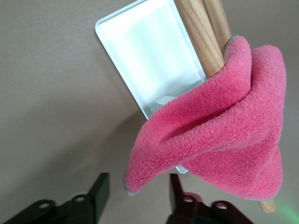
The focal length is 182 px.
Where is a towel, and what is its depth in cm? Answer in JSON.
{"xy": [225, 130], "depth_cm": 11.2}
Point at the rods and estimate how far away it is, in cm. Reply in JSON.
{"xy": [200, 33], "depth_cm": 10.9}
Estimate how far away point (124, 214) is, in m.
0.26
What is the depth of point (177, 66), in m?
0.25
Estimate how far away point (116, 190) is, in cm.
24.8
